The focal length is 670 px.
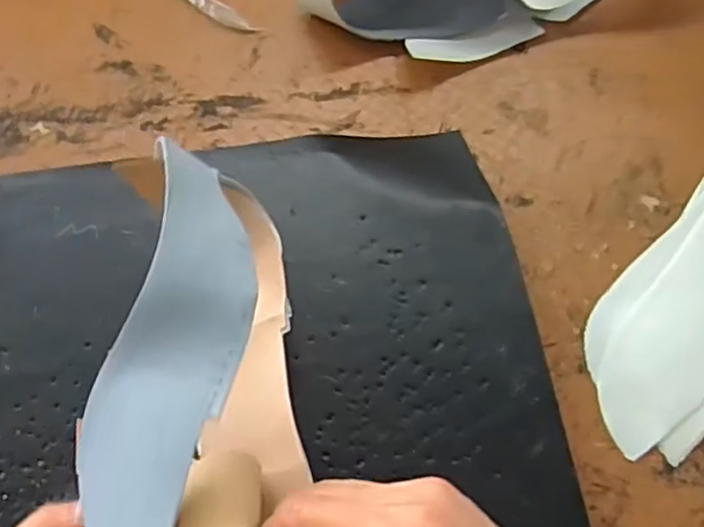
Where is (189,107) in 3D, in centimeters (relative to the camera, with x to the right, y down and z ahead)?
(-11.4, -10.8, 45.8)

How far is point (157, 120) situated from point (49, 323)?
164mm

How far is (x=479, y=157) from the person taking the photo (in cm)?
45.6

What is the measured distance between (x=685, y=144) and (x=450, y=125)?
0.494ft

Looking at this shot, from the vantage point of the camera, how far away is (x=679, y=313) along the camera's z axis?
1.338ft

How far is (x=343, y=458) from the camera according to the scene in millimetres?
346

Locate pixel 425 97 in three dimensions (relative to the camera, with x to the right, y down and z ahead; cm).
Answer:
(4.8, -11.2, 47.4)

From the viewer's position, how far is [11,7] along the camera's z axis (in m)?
0.485

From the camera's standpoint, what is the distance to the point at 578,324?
1.355 feet

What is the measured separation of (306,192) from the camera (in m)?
0.411

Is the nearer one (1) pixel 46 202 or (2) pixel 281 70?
(1) pixel 46 202

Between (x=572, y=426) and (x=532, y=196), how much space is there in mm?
148

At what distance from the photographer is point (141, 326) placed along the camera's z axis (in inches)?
9.98

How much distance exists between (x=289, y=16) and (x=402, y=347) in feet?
0.877

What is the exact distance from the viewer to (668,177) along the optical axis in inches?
18.06

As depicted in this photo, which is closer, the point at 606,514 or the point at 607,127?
the point at 606,514

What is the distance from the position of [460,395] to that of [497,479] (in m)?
0.046

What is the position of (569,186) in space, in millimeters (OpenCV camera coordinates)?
(136, -48, 454)

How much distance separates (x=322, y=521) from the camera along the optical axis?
8.91 inches

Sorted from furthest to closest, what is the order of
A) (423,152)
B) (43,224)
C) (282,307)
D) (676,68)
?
(676,68) → (423,152) → (43,224) → (282,307)

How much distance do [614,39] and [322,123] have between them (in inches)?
8.57

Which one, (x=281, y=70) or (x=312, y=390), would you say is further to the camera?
(x=281, y=70)

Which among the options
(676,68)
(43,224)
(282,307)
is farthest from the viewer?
(676,68)
